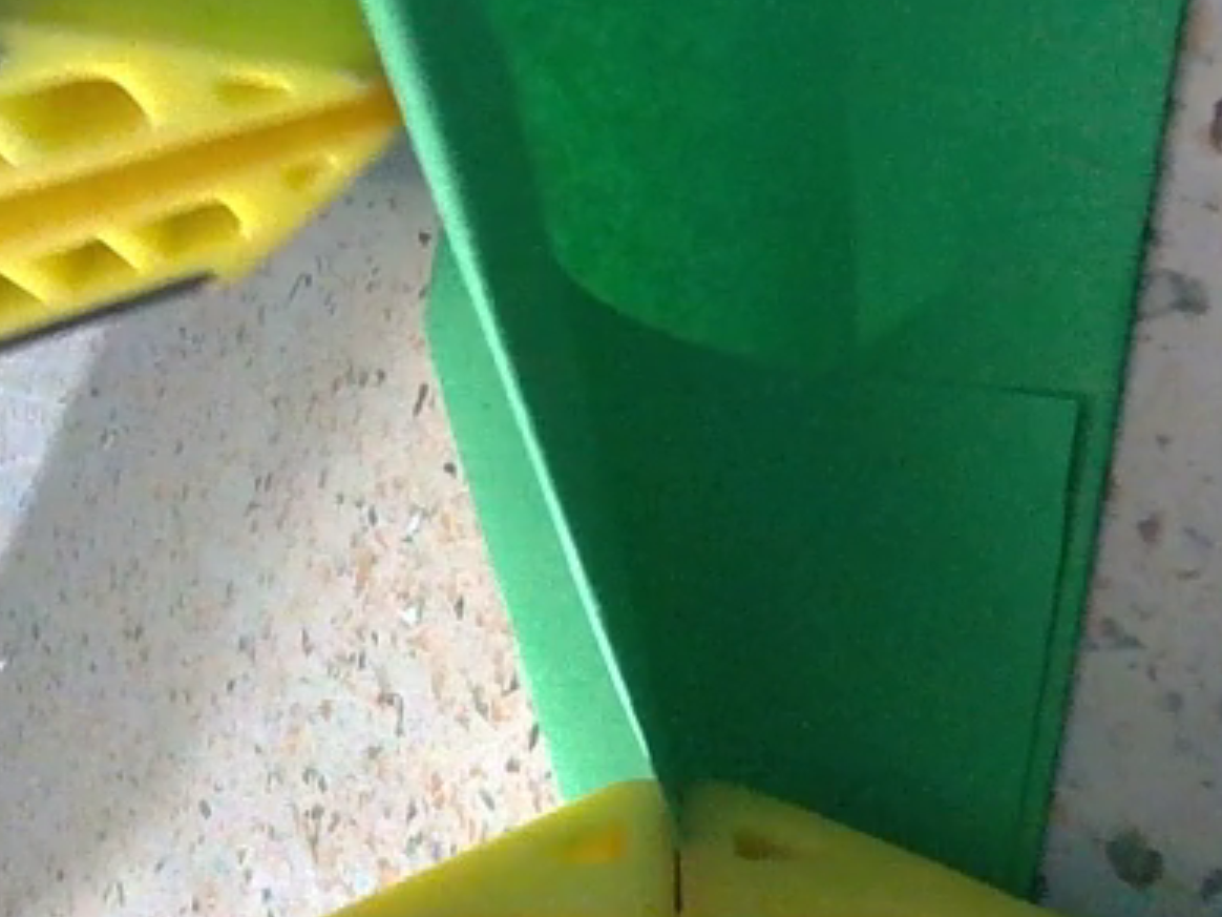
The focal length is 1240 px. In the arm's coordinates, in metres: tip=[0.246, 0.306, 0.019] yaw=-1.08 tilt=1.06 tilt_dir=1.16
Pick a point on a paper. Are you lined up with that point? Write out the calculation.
Paper: pixel (848, 96)
Where the gripper would land, going straight down: (791, 841)
Error right in the picture: about 0.019 m
Error up in the picture: about 0.056 m
Picture right, in the arm's axes = (cos(yaw), sin(yaw)) = (cos(-1.08), sin(-1.08)) = (0.471, -0.882)
Picture up, in the arm's axes = (-sin(yaw), cos(yaw)) = (0.882, 0.471)
Move = error right * picture right + error up * picture up = 0.019 * (0.471, -0.882) + 0.056 * (0.882, 0.471) = (0.058, 0.010) m
New position = tip + move = (0.246, 0.306) + (0.058, 0.010) = (0.304, 0.316) m
Distance to move = sqrt(0.058^2 + 0.010^2) = 0.059 m
Lined up (within 0.02 m)? 0.059 >= 0.02, so no
